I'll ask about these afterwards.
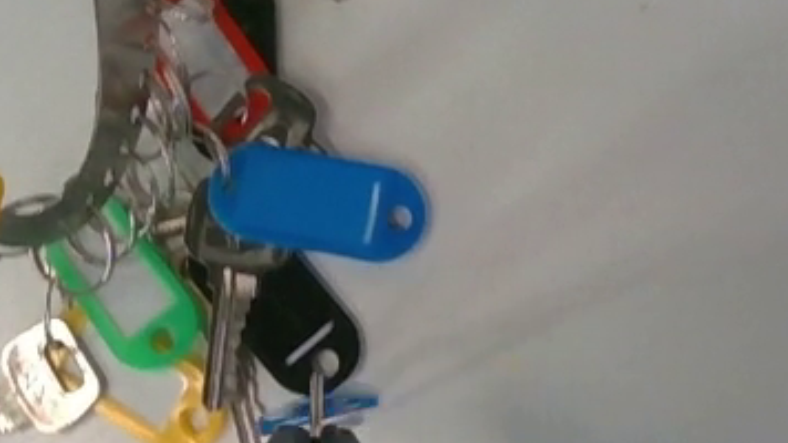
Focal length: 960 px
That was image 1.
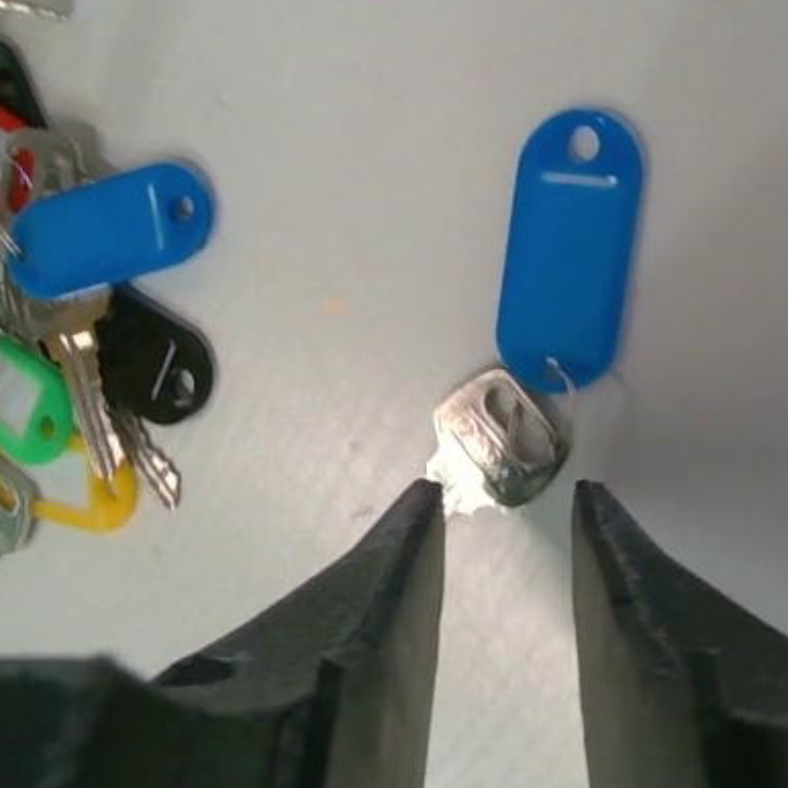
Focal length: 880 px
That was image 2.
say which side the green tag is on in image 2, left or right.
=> Left.
